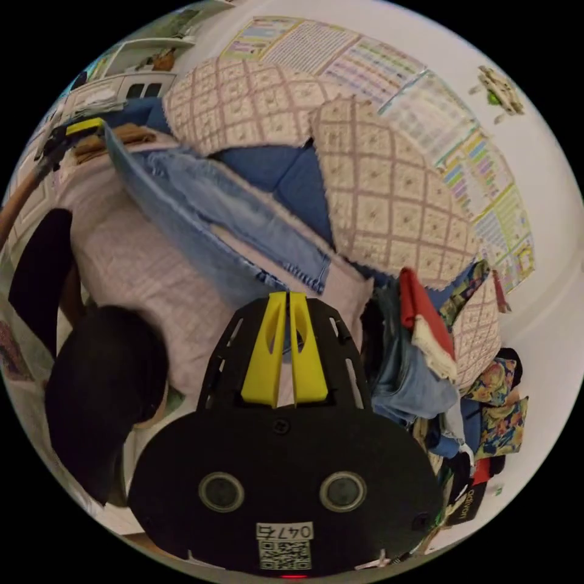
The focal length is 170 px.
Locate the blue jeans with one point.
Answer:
(200, 225)

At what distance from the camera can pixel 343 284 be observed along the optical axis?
2.357 feet

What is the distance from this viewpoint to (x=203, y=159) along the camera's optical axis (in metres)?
0.626

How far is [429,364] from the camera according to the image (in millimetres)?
393

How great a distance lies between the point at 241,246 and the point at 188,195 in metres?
0.281

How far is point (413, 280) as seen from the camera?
0.466 metres

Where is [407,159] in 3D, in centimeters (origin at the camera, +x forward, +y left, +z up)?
(53.3, -51.8, 62.7)

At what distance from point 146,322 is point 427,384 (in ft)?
2.315

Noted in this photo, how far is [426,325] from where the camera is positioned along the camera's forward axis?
1.273 feet

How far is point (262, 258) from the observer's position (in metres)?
0.532

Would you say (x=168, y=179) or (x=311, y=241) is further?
(x=311, y=241)

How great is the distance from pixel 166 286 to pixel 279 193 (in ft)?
2.257

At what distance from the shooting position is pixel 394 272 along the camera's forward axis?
74.3 cm

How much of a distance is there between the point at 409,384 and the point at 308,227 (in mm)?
764

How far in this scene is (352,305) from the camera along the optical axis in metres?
0.673

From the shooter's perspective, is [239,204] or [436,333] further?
[239,204]

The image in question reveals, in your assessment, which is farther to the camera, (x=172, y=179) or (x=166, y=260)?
(x=172, y=179)

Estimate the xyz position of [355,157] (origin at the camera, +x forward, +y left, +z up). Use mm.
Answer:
(583, -268, 613)
